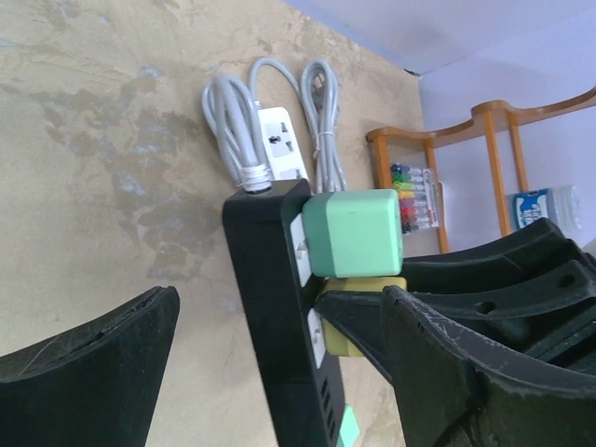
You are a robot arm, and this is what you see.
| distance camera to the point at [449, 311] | 0.180 m. |
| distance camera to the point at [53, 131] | 0.274 m. |
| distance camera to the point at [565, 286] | 0.167 m. |
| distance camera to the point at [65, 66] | 0.287 m. |
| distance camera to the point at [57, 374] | 0.075 m. |
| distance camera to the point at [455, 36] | 0.640 m. |
